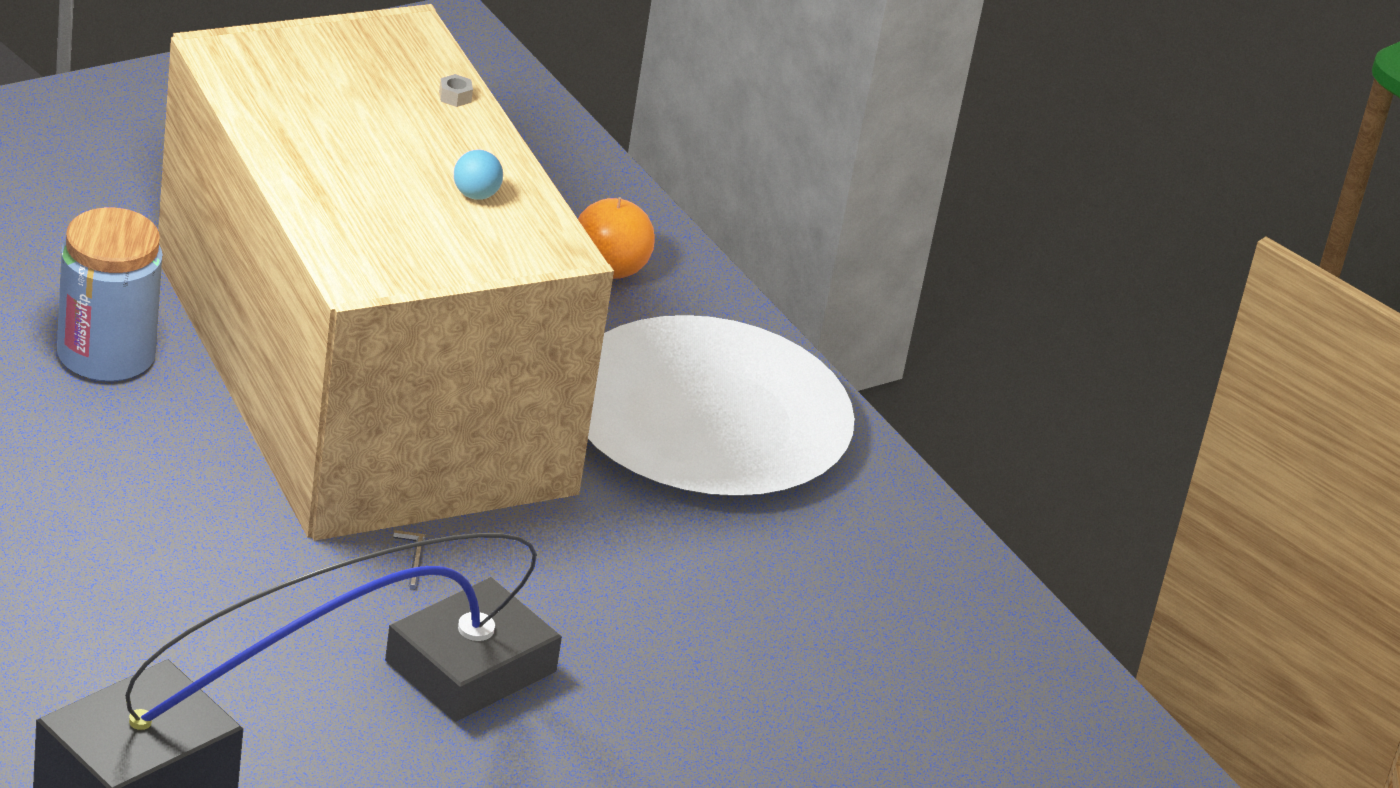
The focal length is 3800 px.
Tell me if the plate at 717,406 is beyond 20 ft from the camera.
Nope.
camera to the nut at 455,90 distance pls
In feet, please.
10.3 ft.
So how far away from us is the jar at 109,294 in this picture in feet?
10.1 ft.
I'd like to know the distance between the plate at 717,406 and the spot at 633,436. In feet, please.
0.3 ft.
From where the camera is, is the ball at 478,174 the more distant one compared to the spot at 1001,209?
Nope.
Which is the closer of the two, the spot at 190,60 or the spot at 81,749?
The spot at 81,749.
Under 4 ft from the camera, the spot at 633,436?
Nope.
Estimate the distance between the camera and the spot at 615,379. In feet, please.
10.6 ft.
